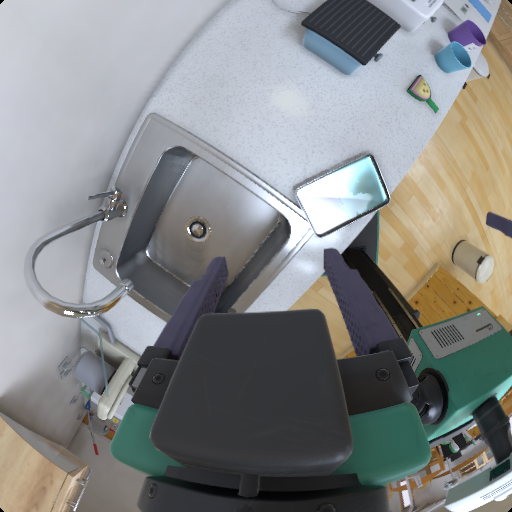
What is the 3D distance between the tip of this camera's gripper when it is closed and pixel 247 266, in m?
0.547

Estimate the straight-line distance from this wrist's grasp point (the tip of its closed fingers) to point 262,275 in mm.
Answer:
386

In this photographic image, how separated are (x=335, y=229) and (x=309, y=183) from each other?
0.122m

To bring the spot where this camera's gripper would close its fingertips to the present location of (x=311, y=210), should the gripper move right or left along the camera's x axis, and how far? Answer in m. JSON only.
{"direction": "right", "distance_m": 0.111}

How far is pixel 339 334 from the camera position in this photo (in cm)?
176.6

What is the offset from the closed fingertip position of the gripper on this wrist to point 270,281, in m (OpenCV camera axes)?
(0.023, 0.061, 0.387)

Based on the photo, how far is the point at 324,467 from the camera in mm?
19

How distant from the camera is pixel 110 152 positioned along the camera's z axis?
40.5 cm

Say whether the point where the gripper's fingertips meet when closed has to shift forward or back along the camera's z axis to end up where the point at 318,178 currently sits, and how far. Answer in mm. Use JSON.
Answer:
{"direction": "forward", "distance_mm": 262}

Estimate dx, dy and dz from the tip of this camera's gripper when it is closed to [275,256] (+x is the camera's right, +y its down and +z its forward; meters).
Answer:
(0.033, -0.004, 0.361)

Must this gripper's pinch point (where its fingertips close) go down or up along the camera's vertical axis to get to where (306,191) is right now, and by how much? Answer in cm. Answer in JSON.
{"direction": "up", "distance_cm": 14.7}

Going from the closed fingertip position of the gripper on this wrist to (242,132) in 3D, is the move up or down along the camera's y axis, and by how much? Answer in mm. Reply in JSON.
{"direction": "up", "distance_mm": 275}

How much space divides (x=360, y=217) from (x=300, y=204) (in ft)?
0.482

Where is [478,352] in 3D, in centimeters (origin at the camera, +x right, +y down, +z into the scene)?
(42.9, 18.6, 22.6)

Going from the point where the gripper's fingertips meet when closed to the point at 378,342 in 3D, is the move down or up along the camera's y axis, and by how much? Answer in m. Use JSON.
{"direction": "down", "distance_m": 0.028}

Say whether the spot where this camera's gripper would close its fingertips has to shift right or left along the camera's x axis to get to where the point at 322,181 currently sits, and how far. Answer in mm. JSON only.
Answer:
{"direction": "right", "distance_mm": 132}

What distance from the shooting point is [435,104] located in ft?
1.040

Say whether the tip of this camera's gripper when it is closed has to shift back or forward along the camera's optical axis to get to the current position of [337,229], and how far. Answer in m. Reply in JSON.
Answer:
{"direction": "forward", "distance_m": 0.304}

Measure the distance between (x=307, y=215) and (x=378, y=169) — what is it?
203 mm

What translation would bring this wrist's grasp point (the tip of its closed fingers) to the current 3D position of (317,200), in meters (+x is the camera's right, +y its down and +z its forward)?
(0.123, -0.129, 0.293)
